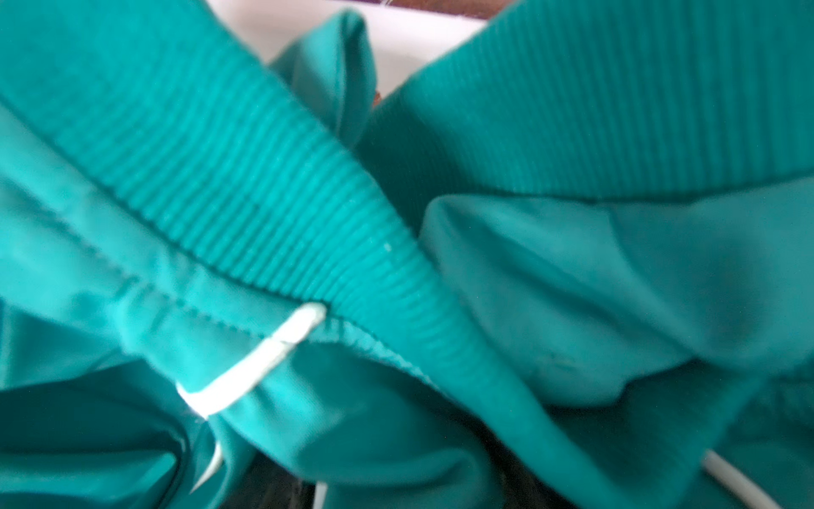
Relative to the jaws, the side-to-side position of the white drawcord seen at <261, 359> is 1.1 inches left.
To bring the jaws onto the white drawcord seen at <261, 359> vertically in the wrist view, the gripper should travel 1.8 inches up.
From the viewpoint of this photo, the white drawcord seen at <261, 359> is 2.2 inches away.
